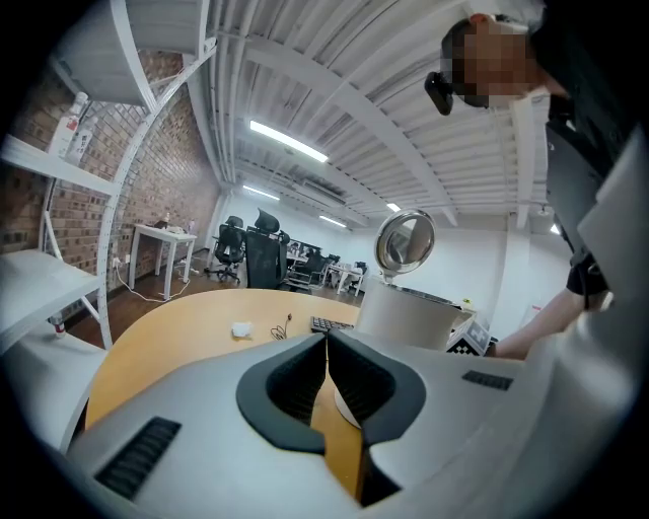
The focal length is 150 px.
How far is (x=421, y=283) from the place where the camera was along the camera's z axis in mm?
3702

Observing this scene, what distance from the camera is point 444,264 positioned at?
3286mm

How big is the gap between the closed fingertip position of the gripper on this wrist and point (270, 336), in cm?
34.2

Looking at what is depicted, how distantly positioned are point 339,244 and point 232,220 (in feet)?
11.960

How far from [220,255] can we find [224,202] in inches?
112.30

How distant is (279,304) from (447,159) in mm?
2947

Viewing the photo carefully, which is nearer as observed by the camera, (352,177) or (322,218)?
(352,177)

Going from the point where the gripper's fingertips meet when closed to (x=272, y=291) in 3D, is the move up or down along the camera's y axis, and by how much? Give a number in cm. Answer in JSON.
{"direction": "down", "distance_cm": 11.3}

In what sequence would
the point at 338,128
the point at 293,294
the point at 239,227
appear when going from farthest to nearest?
the point at 239,227 > the point at 338,128 > the point at 293,294

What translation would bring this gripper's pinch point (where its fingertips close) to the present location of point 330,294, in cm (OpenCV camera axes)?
(10.9, 93.5, 395.0)

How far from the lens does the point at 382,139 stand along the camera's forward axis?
1.585 metres

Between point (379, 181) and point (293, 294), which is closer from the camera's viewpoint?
point (293, 294)

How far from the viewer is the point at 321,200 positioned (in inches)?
164.58

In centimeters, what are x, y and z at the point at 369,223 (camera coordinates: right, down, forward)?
(148.1, -116.5, 499.6)

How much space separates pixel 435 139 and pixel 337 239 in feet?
13.592

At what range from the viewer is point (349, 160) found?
8.804 ft

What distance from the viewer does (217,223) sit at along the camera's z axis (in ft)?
14.295

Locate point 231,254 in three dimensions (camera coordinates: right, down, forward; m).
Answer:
(-1.743, -0.056, 2.584)

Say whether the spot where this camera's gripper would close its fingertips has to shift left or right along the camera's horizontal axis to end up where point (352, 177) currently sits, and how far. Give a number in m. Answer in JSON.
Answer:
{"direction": "right", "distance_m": 0.606}

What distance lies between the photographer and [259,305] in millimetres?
530

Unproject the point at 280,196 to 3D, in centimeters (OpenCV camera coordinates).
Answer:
(-140.8, -192.6, 447.0)

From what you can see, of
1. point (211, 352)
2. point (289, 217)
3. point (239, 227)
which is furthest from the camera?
point (289, 217)

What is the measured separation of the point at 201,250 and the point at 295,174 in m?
3.654

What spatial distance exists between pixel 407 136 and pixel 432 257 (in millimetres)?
3050

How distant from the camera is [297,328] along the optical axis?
0.448 m

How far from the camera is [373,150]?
2.225 m

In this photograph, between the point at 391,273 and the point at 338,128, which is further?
the point at 338,128
